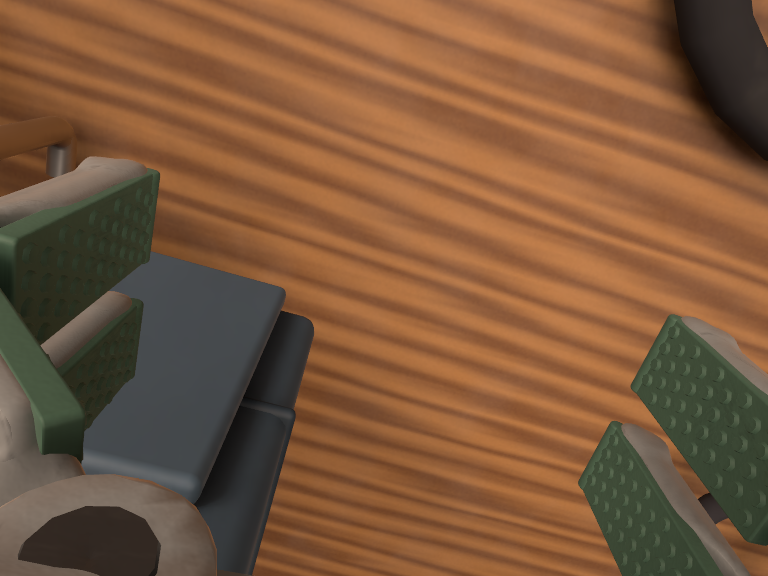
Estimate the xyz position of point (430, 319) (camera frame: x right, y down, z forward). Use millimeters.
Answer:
(34, 23, 409)

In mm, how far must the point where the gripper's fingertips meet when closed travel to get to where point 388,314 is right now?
280

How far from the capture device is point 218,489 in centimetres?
18.1

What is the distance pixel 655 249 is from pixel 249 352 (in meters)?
0.291

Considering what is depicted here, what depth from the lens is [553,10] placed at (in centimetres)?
32.8

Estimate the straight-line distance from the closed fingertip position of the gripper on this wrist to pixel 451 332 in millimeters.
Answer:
289

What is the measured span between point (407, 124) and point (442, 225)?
0.071 m

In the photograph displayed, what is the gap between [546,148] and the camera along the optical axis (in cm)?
36.0

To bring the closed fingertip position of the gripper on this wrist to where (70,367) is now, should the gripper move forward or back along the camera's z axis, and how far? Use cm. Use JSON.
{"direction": "back", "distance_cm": 3.0}

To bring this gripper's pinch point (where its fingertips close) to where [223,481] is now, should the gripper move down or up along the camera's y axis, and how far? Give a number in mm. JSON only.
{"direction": "down", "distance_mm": 51}

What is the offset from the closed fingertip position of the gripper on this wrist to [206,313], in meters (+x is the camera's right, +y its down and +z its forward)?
(-0.082, -0.001, 0.124)

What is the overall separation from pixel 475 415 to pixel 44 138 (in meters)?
0.345

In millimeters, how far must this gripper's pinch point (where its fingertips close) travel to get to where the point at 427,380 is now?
308

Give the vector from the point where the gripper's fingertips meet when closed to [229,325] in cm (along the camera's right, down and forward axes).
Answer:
(-7.1, 0.4, 12.1)

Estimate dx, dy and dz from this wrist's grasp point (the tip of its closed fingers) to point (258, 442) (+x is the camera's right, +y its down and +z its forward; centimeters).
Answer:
(-4.8, 4.4, 7.7)

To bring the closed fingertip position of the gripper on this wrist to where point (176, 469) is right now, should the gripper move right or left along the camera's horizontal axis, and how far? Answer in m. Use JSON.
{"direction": "left", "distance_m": 0.064}

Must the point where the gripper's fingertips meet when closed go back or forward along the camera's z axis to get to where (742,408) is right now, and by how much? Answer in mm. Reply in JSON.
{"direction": "back", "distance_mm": 31}

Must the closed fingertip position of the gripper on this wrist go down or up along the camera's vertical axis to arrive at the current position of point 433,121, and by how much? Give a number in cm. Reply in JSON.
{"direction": "up", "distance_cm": 11.8}

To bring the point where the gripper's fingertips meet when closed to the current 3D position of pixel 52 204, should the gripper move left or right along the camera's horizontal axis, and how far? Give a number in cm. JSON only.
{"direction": "left", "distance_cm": 5.1}

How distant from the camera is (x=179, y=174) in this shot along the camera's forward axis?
14.59 inches
